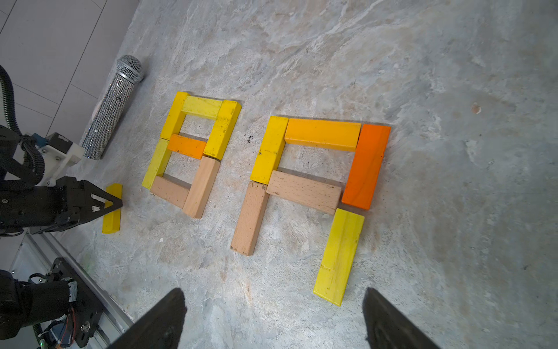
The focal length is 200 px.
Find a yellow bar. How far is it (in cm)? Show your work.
Location: (320, 133)
Endpoints: (286, 129), (358, 137)
Apparent span = sqrt((358 - 286)^2 + (137 - 129)^2) = 72 px
True span: about 9.2 cm
Depth = focal length * true span / apparent span = 200 * 9.2 / 72 = 25.6 cm
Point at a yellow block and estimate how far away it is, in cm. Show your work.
Location: (340, 251)
Endpoints: (324, 253), (352, 261)
Apparent span = sqrt((352 - 324)^2 + (261 - 253)^2) = 29 px
True span: about 3.0 cm
Depth = focal length * true span / apparent span = 200 * 3.0 / 29 = 20.7 cm
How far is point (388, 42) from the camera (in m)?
0.256
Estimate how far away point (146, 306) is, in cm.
31.6
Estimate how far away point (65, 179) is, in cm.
31.4
